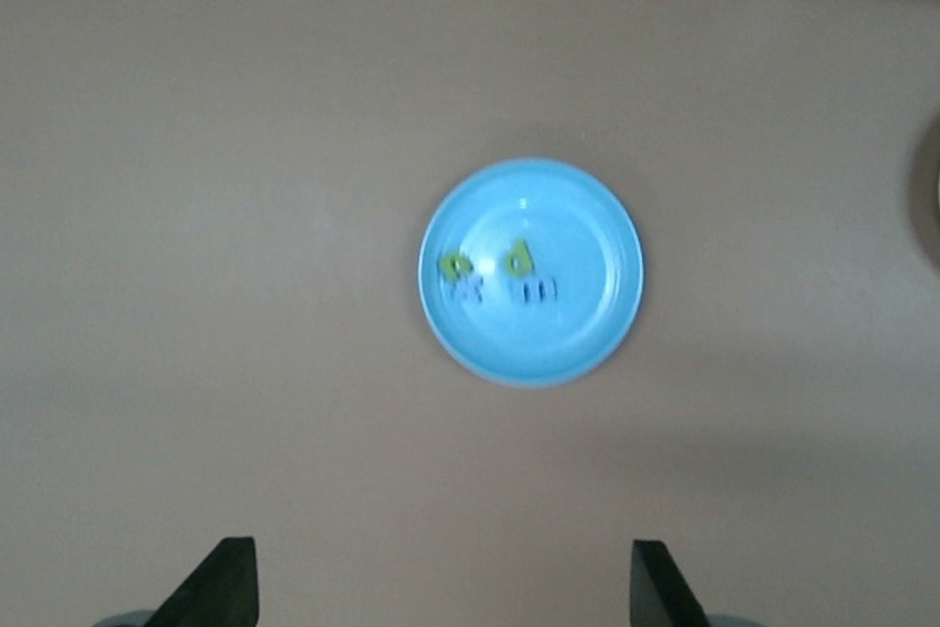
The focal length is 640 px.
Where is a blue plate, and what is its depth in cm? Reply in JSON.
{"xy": [531, 251], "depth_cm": 58.1}
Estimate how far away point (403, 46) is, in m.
0.583
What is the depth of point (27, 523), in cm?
64.4
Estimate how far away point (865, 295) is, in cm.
56.9
